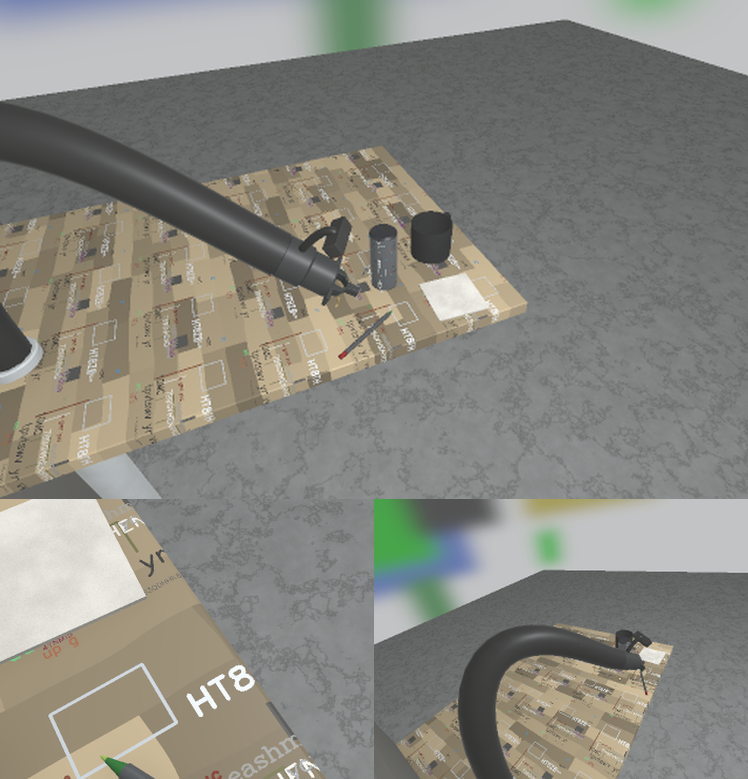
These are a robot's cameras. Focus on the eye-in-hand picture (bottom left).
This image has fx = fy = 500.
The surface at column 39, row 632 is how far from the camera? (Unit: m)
0.270 metres
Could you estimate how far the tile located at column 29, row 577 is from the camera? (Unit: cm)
29.0 centimetres
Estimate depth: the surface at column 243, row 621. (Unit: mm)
1248 millimetres
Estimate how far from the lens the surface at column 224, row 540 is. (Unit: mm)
1389 millimetres
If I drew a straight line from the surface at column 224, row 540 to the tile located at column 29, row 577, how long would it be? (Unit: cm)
114.1 centimetres
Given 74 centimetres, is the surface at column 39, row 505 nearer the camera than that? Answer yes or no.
Yes
